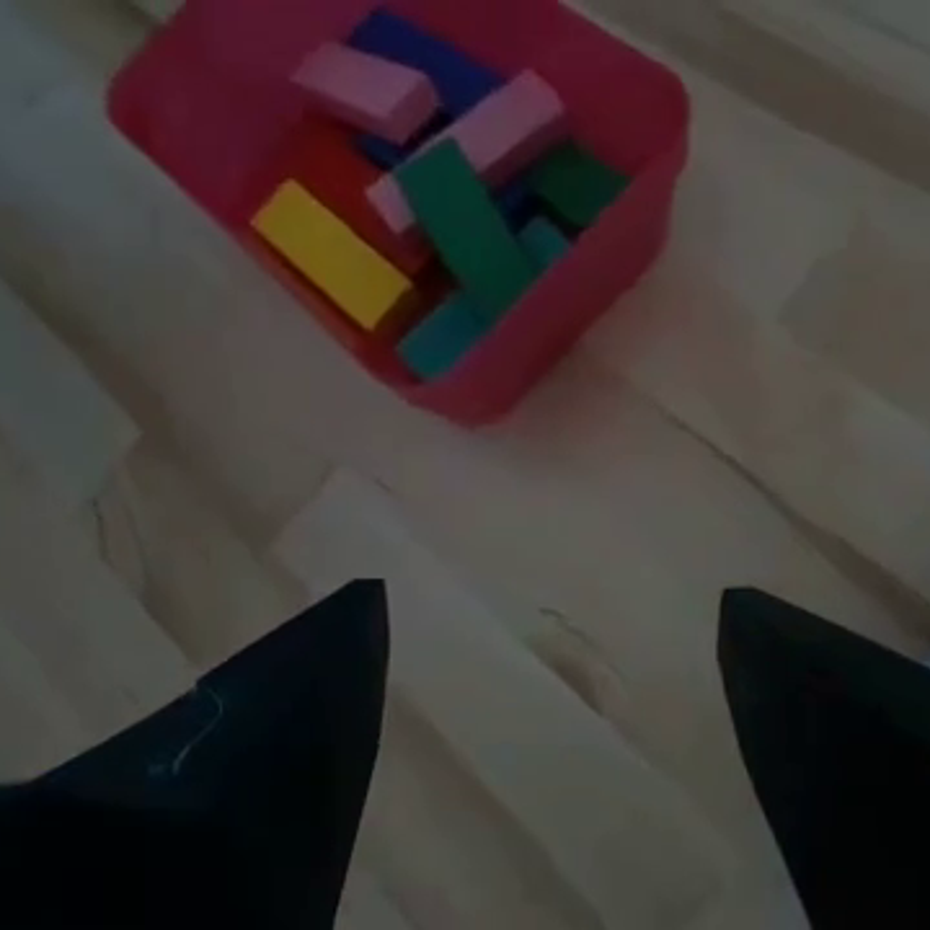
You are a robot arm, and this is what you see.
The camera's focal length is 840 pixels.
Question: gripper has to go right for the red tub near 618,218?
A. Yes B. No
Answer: A

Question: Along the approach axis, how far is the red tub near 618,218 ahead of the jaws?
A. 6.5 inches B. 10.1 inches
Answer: A

